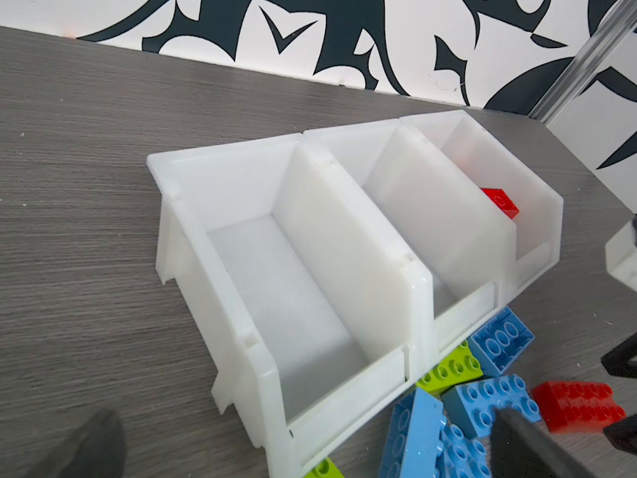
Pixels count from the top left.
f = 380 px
If the photo were rotated 180 degrees, which side of the red lego brick at (x=579, y=407) would the studs-up brick at (x=470, y=402) be on, right or left? Right.
If the red lego brick at (x=579, y=407) were pushed to the right in the image, would it end up nearer the photo's centre? No.
